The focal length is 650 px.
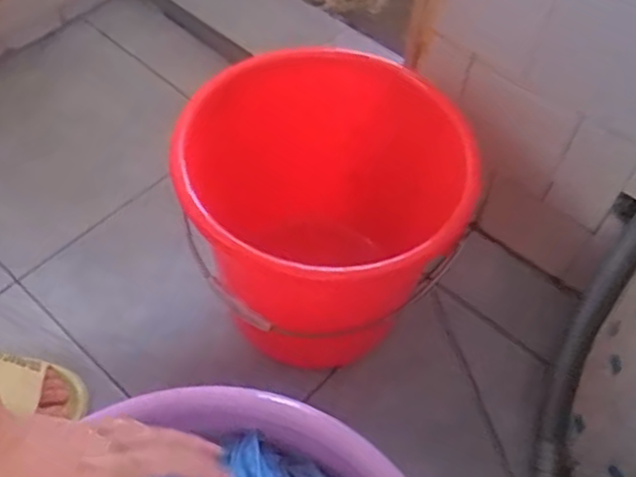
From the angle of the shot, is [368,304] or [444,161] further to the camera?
[444,161]

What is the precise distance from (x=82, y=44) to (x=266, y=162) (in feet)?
1.532

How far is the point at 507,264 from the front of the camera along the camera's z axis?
0.899 metres

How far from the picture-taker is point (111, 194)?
3.043 feet

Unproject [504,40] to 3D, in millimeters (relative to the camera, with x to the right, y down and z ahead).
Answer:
(211, -223, 740)

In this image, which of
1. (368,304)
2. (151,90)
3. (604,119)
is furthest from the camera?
(151,90)

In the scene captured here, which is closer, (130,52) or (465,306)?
(465,306)

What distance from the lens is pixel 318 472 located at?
47.6cm

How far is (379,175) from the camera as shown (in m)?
0.819

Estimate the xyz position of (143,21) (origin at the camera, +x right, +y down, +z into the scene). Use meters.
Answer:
(-0.307, -0.383, 1.148)

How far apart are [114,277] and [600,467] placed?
624mm

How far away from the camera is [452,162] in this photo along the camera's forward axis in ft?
2.434

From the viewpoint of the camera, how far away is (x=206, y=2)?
115.1 centimetres

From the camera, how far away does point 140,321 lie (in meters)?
0.832

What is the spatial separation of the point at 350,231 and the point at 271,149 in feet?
0.505

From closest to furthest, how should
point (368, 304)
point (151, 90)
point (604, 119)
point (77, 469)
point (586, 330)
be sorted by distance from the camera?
point (77, 469) → point (368, 304) → point (604, 119) → point (586, 330) → point (151, 90)

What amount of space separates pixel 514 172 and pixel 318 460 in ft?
1.633

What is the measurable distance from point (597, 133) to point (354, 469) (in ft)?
1.571

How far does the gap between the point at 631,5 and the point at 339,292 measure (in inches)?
15.02

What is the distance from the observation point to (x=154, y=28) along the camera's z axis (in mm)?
1138

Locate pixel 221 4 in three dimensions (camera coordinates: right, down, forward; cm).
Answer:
(-16.9, -40.9, 114.0)

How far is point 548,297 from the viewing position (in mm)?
847

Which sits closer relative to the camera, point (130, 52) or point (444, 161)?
point (444, 161)
